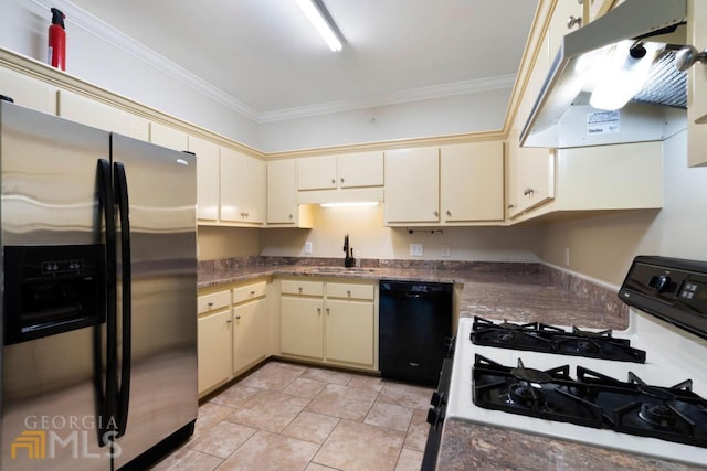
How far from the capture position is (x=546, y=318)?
1.32 m

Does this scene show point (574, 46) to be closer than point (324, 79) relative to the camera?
Yes

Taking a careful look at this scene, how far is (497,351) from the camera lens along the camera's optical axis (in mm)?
945

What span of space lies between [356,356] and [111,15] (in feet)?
10.0

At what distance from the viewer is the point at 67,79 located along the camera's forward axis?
1615 mm

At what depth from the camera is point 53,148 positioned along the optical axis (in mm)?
1227

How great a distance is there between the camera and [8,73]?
1.40 metres

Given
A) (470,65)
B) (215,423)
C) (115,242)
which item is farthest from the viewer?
(470,65)

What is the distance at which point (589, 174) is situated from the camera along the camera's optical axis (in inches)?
46.3

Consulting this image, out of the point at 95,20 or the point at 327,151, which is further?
the point at 327,151

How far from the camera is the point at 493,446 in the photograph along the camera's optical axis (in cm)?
50

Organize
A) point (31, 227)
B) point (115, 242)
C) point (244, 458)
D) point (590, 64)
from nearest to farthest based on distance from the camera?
point (590, 64) → point (31, 227) → point (115, 242) → point (244, 458)

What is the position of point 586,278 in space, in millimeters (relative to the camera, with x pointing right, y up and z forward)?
(1266, -235, 1684)

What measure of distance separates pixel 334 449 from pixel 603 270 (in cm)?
173

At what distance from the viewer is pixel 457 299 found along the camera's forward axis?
245 cm

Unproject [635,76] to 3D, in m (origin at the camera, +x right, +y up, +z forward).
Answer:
(0.68, 0.38, 0.75)

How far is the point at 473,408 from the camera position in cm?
60

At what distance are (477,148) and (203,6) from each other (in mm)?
2228

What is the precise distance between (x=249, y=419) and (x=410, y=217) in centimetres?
200

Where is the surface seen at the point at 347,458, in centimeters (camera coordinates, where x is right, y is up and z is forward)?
(-3, -124, 172)

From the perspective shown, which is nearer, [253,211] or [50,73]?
[50,73]

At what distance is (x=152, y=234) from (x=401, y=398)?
2.02 m

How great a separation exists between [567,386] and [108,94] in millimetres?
2486
